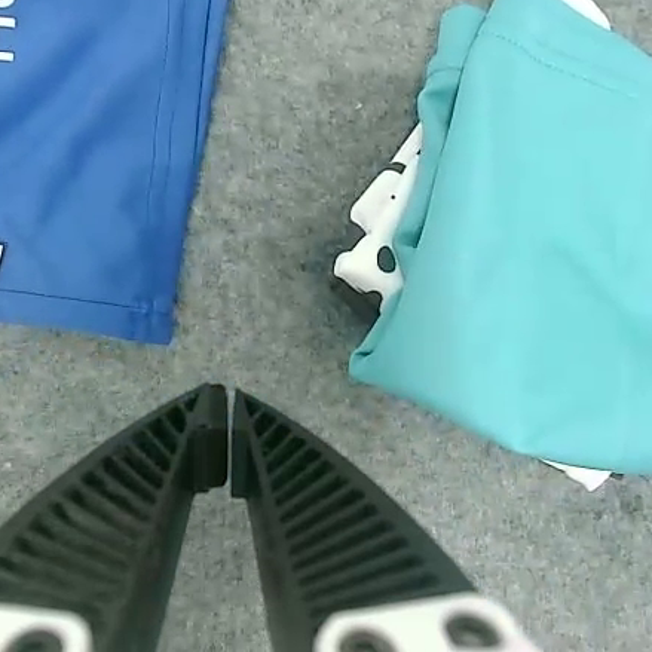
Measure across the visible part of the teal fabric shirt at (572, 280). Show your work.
True size ≈ 16.1 cm
Opposite edges: (528, 453), (634, 46)
Size in the image = √((634 − 528)² + (453 − 46)²) = 421 px
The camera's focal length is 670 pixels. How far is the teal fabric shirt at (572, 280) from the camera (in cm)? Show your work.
Distance = focal length × true size / size in the image = 670 × 16.1 / 421 = 25.6 cm
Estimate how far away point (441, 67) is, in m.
0.261
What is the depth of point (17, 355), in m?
0.252
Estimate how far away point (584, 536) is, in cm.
30.9
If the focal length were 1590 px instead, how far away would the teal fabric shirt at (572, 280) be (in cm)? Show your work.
Distance = focal length × true size / size in the image = 1590 × 16.1 / 421 = 60.8 cm
